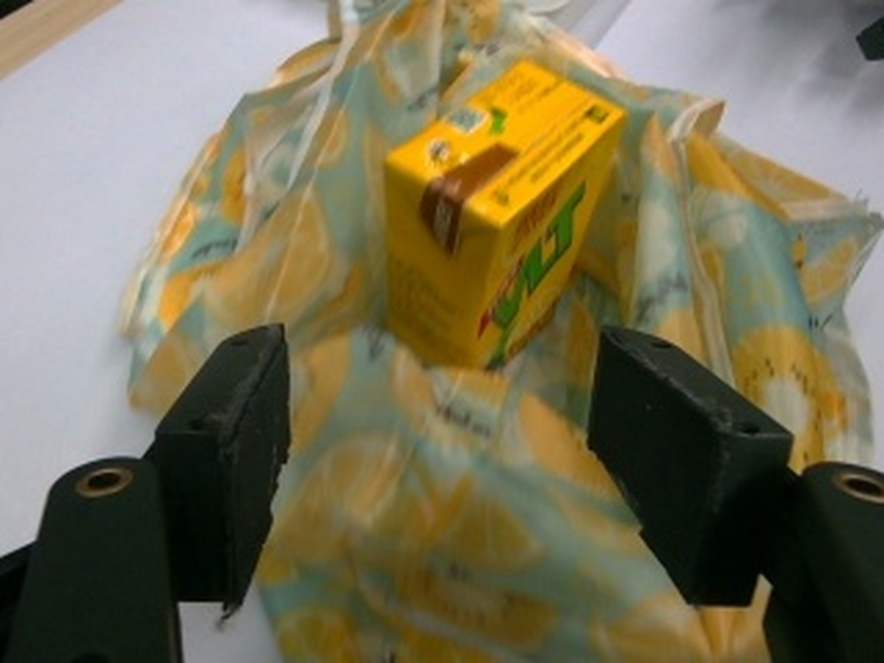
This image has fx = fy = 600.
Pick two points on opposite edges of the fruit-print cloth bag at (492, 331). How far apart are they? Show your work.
Physical span ≈ 27.5 cm
Endpoints: (128, 331), (849, 331)
Span in pixels = 849 - 128 = 721 px
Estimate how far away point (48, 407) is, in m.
0.24
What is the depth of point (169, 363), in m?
0.19
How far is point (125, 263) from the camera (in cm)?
28.6
